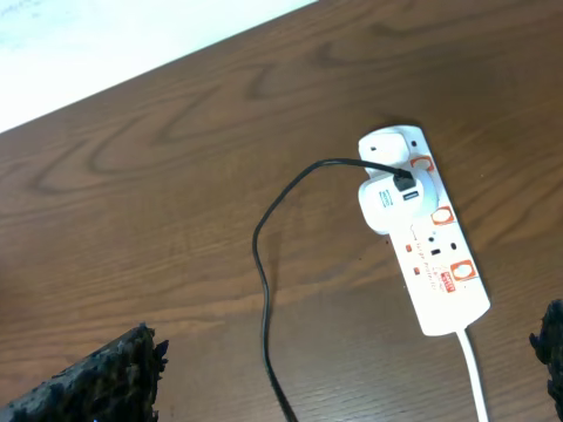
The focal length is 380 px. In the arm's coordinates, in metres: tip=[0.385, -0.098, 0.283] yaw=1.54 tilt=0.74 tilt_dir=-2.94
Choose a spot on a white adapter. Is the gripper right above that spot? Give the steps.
White adapter: at (409, 215)
Going straight down, the gripper lands at: (398, 327)
Offset right in the image: about 0.017 m
Offset up in the image: about 0.097 m
Image right, in the arm's axes = (cos(yaw), sin(yaw)) = (cos(1.54), sin(1.54)) = (0.031, 1.000)
Image up, in the arm's axes = (-sin(yaw), cos(yaw)) = (-1.000, 0.031)
Move = offset right * image right + offset up * image up = 0.017 * (0.031, 1.000) + 0.097 * (-1.000, 0.031) = (-0.096, 0.020) m
New position = tip + move = (0.385, -0.098) + (-0.096, 0.020) = (0.289, -0.078) m
Distance to move = sqrt((-0.096)^2 + 0.020^2) = 0.098 m
Lined up (within 0.02 m)? 0.098 >= 0.02, so no
